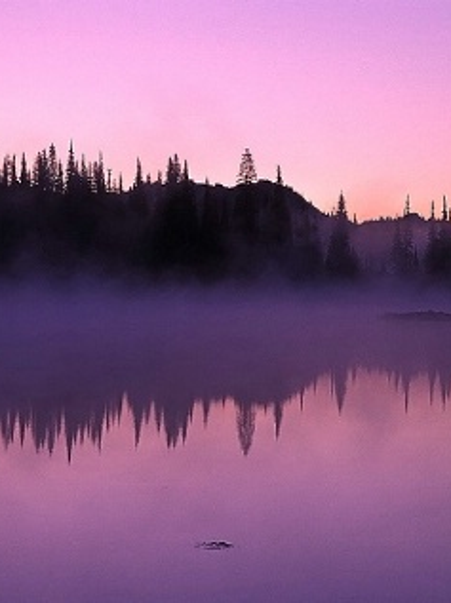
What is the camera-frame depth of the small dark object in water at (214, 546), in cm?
1056.6
